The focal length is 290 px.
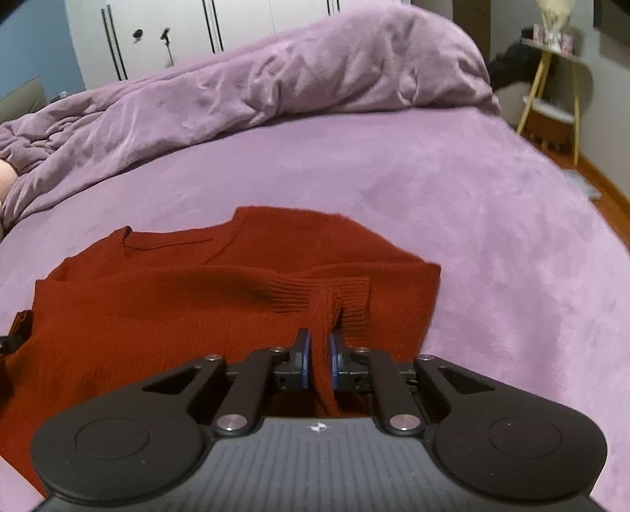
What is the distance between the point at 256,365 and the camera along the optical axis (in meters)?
0.085

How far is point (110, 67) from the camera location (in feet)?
4.624

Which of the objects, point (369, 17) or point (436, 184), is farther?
point (369, 17)

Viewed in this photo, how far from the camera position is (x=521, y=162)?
319 millimetres

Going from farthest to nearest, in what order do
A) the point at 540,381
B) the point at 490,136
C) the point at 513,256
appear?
the point at 490,136, the point at 513,256, the point at 540,381

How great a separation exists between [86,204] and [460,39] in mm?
827

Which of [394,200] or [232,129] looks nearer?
[394,200]

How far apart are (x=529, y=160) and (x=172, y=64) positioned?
2.183 metres

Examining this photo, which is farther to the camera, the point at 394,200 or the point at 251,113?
the point at 251,113

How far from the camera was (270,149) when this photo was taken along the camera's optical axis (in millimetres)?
424

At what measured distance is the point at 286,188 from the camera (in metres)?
0.334

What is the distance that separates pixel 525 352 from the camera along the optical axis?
0.157 meters

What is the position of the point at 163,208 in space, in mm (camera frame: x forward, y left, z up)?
(358, 212, 79)

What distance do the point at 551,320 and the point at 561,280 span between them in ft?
0.162

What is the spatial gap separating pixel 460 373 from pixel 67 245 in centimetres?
54.2

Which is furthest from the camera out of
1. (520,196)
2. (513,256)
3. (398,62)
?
(398,62)

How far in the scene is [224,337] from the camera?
0.507 ft

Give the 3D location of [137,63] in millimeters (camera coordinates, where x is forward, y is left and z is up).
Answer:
(1439, 1314, 1473)

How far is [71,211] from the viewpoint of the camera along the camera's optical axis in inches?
17.61

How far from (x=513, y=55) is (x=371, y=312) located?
2210mm

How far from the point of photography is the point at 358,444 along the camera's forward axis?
0.165ft

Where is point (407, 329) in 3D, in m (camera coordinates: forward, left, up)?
(0.166, -0.053, -0.038)

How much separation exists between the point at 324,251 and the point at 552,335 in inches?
7.47
